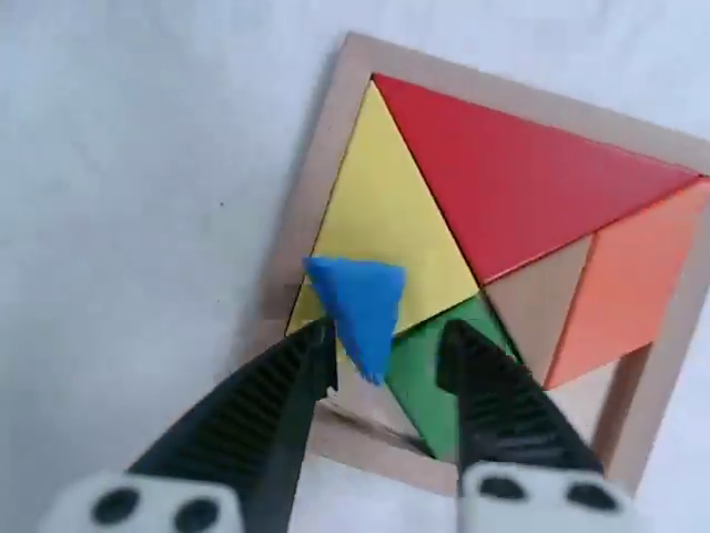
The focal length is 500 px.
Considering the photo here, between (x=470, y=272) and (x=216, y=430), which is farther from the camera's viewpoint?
(x=470, y=272)

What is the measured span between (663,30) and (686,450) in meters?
0.14

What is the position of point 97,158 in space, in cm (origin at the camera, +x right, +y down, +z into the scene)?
(-8.2, -3.3, 16.6)

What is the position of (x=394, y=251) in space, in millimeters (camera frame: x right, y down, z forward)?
(14, -2, 158)

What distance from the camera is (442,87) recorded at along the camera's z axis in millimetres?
157

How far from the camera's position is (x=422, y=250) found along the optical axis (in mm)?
158

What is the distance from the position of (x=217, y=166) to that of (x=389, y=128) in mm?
57

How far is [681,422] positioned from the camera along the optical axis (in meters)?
0.16

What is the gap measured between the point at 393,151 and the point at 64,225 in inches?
4.32

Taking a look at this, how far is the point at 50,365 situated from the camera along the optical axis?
6.60 inches

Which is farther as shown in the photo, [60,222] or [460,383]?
[60,222]

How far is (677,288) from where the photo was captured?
6.16 inches

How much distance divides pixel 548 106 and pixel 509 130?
0.01 meters

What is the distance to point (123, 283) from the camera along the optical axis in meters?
0.17

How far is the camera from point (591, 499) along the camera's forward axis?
75 mm

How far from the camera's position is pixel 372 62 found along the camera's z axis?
15.8 centimetres

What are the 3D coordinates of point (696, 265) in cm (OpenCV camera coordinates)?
(10.7, 0.2, 15.6)

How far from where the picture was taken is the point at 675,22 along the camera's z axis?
0.16 metres

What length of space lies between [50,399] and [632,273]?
0.629ft

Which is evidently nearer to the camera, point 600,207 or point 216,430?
point 216,430

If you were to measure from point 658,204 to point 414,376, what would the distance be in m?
0.09
